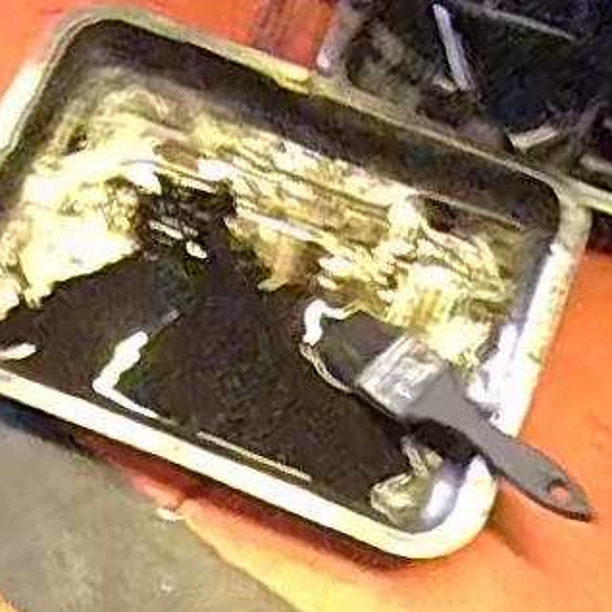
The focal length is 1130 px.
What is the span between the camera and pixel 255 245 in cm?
70.1

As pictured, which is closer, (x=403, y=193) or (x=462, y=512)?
(x=462, y=512)

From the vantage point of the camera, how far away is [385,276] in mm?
698

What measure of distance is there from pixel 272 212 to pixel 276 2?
138 millimetres

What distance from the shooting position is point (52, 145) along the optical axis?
2.342 feet

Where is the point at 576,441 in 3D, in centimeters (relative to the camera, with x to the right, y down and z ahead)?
(15.8, 8.0, 66.6)

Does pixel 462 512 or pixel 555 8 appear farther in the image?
pixel 555 8

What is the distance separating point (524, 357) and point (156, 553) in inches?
9.29

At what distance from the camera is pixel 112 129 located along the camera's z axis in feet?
2.362

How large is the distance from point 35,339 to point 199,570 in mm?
176

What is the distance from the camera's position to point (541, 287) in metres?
0.665

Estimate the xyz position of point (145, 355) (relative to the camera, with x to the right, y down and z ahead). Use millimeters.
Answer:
(-98, 30, 684)

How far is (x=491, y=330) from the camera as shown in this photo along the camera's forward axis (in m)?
0.674

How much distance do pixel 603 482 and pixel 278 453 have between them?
7.49 inches

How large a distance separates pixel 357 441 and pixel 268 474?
0.201ft

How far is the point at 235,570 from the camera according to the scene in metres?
0.622

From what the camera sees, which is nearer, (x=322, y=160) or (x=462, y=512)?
(x=462, y=512)

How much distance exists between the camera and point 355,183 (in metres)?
0.715

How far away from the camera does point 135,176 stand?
0.710m

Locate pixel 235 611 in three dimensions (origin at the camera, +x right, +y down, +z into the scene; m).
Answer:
(-0.039, 0.168, 0.614)

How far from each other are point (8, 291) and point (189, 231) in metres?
0.116
